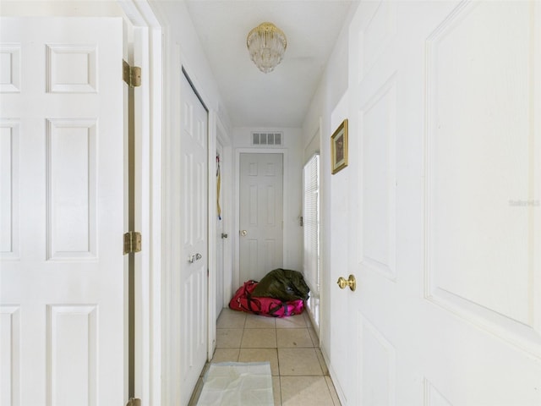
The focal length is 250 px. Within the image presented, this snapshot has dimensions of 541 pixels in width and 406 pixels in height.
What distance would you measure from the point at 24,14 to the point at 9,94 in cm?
45

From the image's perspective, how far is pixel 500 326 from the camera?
408mm

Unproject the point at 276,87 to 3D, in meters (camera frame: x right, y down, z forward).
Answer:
(0.06, -1.12, 2.43)

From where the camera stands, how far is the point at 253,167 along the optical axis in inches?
144

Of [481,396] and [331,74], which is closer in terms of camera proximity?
[481,396]

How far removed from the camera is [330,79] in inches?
76.2

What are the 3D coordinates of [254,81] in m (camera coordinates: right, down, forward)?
(-0.15, -1.12, 2.32)

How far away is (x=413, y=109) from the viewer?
2.08 ft

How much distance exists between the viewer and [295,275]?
328 centimetres

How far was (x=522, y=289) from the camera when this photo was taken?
38cm

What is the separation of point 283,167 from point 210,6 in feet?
7.67

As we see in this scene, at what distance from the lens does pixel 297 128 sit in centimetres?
358

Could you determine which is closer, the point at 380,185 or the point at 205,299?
the point at 380,185

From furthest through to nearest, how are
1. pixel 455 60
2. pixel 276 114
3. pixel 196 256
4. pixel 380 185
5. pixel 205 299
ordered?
pixel 276 114
pixel 205 299
pixel 196 256
pixel 380 185
pixel 455 60

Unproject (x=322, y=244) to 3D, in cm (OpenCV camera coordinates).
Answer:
(45, 36, 219)

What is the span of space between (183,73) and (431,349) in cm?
167

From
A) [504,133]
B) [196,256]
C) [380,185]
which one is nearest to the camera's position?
[504,133]

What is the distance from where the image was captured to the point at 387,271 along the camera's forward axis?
77 cm

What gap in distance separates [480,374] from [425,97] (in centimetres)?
57

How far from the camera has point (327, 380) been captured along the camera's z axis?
1.84 m

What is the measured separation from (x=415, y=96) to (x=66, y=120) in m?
1.32

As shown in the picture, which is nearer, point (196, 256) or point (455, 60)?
point (455, 60)

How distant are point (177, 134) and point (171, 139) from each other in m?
0.09
